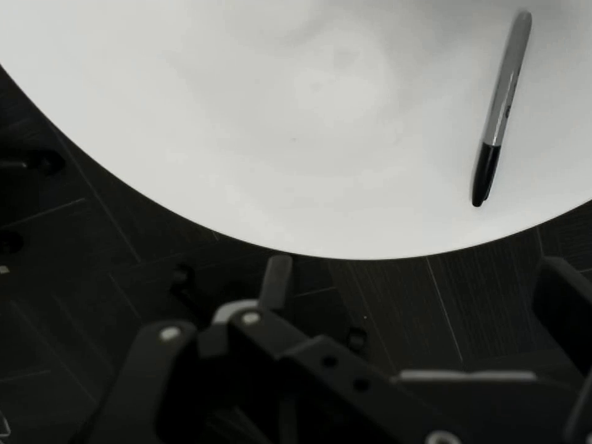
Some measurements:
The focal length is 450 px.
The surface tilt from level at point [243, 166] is 0 degrees.
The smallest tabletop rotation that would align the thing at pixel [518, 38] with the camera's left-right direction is 88 degrees.
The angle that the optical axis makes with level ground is 59 degrees.
